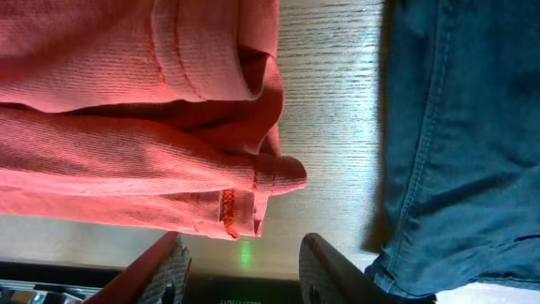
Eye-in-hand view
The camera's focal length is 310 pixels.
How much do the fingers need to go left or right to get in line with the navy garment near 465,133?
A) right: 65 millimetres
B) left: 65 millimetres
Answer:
A
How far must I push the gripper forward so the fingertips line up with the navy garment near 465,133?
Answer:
8 millimetres
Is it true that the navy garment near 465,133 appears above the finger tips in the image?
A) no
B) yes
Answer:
B
